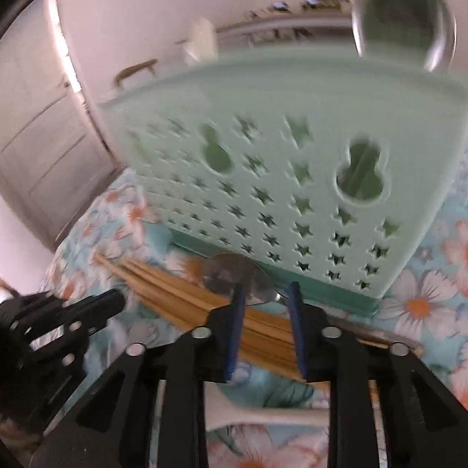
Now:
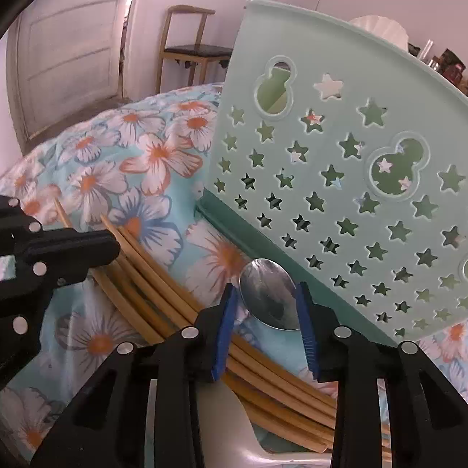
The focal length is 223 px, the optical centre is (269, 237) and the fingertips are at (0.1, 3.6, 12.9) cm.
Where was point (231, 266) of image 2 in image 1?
[196, 276]
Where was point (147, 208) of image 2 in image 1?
[138, 257]
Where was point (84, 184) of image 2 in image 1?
[95, 260]
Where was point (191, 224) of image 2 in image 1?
[165, 257]
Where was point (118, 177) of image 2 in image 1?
[115, 246]
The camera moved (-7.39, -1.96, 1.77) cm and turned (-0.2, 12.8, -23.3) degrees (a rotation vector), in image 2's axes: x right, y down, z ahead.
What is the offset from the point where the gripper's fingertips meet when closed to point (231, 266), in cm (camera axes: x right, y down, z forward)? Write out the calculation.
Same point in image 1: (196, 276)
Lens distortion: small
Corrected for the turn = (196, 276) rotated by (0.2, -12.8, 23.3) degrees = (126, 233)
Shift in x = 126 - 231 = -105 px
Pixels from centre = 126 - 269 = -143 px
Depth = (focal length × move right - pixels from centre × move ahead) / shift = (223 × (-7.39) - (-143) × 1.77) / (-105) = (-1647.97 - (-253.11)) / (-105) = -1394.86 / (-105) = 13.3 cm
Right of the camera = (x - centre x) × depth / focal length = (231 - 269) × 13.3 / 223 = -2.3 cm
Down from the camera = (y - centre y) × depth / focal length = (266 - 237) × 13.3 / 223 = 1.7 cm
From the fingertips = (right, down, depth) - fingertips = (-2.3, 1.7, 13.3) - (0.1, 3.6, 12.9) = (-2.4, -1.9, 0.4) cm
Between the fingers? maybe
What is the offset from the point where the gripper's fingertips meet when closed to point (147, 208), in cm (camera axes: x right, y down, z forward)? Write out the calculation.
Same point in image 1: (138, 257)
Lens distortion: too large to triangulate
Depth ≈ 13.1 cm
Right of the camera ≈ -8.1 cm
Down from the camera ≈ -1.9 cm
From the fingertips = (right, down, depth) - fingertips = (-8.1, -1.9, 13.1) - (0.1, 3.6, 12.9) = (-8.2, -5.5, 0.2) cm
Between the fingers? no
